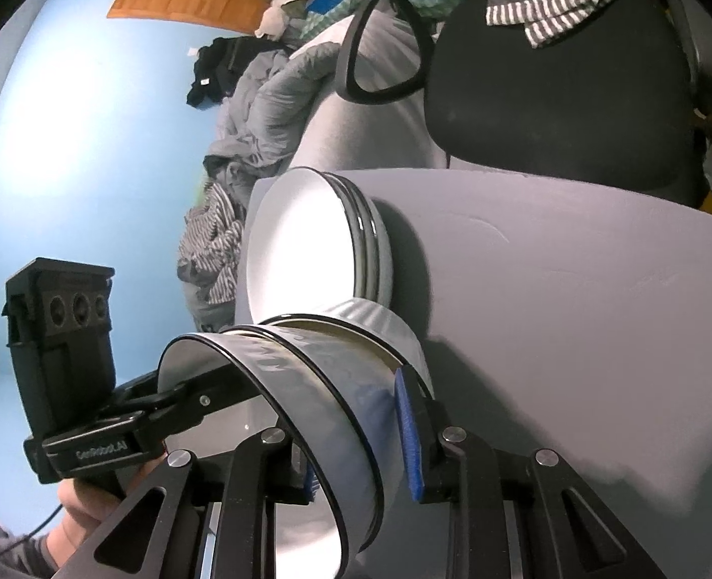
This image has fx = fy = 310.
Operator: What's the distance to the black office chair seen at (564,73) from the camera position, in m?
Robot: 0.259 metres.
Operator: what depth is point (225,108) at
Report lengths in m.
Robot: 1.418 metres.
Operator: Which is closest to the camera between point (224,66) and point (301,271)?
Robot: Point (301,271).
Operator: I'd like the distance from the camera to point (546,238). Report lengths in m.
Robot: 0.126 metres.
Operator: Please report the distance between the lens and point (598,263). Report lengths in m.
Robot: 0.104 metres.
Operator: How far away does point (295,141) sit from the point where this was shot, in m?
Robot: 0.919 metres.
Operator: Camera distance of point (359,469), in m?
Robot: 0.086 metres.
